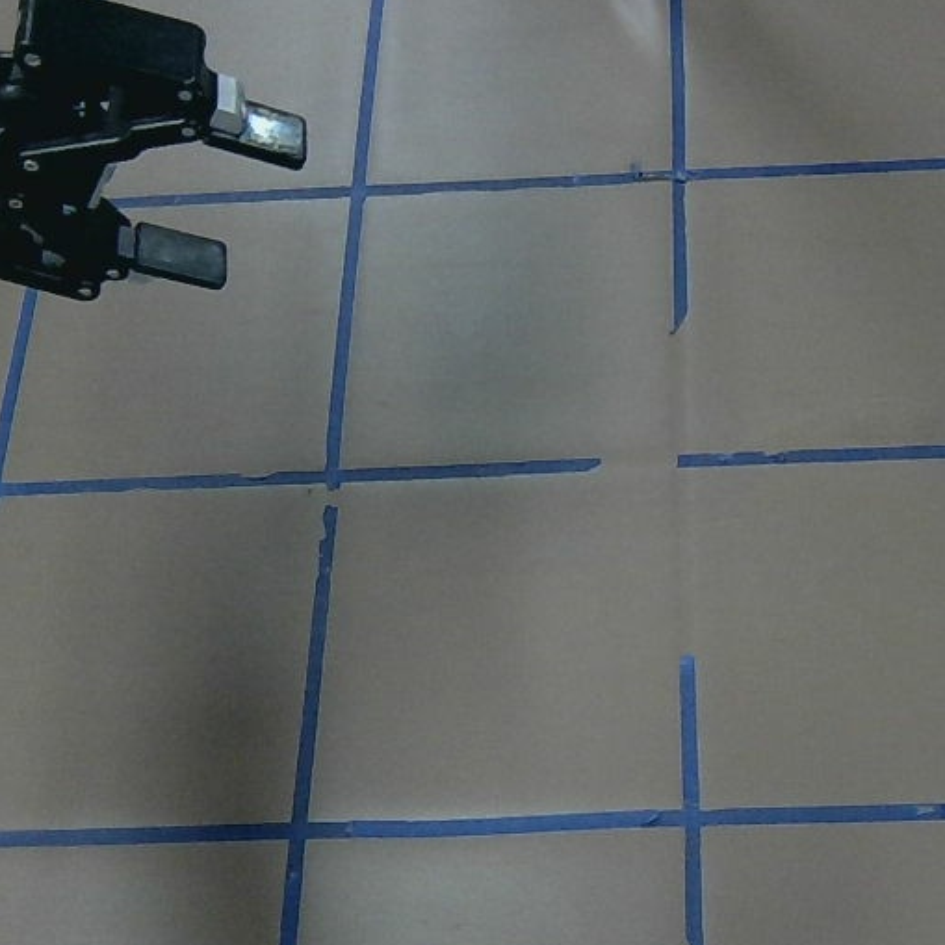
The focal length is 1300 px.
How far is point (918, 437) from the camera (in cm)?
87.8
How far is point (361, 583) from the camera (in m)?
0.86
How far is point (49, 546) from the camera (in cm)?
88.0
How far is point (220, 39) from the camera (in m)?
1.06
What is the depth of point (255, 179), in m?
1.00
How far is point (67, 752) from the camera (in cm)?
82.6
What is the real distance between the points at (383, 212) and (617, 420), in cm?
25.7
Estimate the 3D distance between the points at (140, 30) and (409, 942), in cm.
53.6
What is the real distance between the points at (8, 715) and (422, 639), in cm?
26.9
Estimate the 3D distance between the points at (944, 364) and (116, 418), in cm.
58.6
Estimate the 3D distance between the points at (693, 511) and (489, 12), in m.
0.47
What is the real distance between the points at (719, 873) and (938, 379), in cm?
36.6
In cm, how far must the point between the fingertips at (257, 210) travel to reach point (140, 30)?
9.7
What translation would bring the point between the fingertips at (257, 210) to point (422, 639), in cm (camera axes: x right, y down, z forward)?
1.2, 21.3, 31.0
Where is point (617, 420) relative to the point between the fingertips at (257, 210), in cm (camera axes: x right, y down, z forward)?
13.6, 6.8, 37.0
